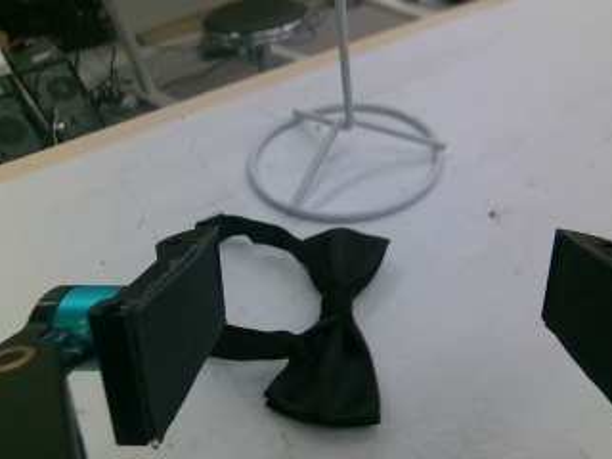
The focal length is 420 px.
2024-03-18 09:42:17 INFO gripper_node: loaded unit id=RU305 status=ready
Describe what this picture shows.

A black bow tie with its neckband lies on a white tabletop between two dark gripper jaws, with a wire stand behind it and a stool and some equipment in the background.

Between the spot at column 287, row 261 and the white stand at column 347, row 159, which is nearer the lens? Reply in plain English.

Of the spot at column 287, row 261 and the white stand at column 347, row 159, the one nearer the lens is the spot at column 287, row 261.

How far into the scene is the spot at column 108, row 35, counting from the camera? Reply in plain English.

The spot at column 108, row 35 has a depth from the camera of 240.2cm.

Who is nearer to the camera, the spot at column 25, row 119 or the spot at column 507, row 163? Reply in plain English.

Between the spot at column 25, row 119 and the spot at column 507, row 163, the one that comes first in depth is the spot at column 507, row 163.

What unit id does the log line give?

The unit id is RU305.

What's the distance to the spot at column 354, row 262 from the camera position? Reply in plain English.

The distance from the camera to the spot at column 354, row 262 is 21.0cm.

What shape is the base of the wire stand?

The base of the wire stand is a round ring with spokes meeting in the middle.

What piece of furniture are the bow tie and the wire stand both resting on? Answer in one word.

Table

